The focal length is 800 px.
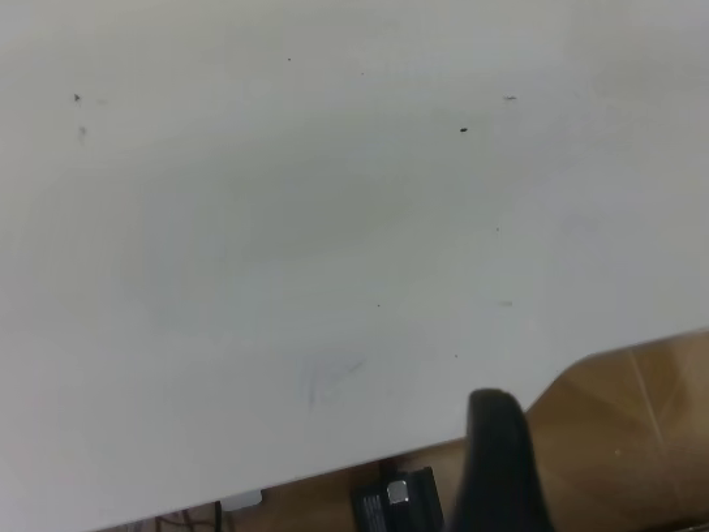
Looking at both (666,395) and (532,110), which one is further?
(666,395)

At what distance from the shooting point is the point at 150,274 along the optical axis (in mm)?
423

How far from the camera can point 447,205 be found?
16.79 inches

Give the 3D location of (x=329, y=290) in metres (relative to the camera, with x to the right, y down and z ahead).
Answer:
(-0.013, 0.013, 0.418)

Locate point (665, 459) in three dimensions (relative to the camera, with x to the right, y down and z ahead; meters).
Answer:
(0.434, 0.271, 1.113)

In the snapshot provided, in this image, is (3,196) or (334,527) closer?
(3,196)

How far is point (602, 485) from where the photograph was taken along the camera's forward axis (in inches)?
43.55

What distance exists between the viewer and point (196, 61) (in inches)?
17.72

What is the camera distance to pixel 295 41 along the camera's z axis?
0.451m

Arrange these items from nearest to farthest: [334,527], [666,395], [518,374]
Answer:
1. [518,374]
2. [334,527]
3. [666,395]

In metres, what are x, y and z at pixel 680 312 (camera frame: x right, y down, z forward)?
(0.168, 0.024, 0.409)

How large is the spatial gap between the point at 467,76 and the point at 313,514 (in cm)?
73.6

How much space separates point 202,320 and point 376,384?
0.314ft

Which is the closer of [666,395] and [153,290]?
[153,290]

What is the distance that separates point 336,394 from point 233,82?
0.596 feet

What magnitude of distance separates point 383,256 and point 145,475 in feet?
0.532

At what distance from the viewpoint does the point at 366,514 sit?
3.197 ft

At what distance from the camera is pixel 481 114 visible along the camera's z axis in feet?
1.435

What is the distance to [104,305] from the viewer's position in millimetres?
420

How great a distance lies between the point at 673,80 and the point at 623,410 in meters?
0.785

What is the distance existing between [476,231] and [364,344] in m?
0.085

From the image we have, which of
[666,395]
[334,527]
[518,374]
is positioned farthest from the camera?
[666,395]

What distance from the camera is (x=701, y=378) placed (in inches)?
44.87
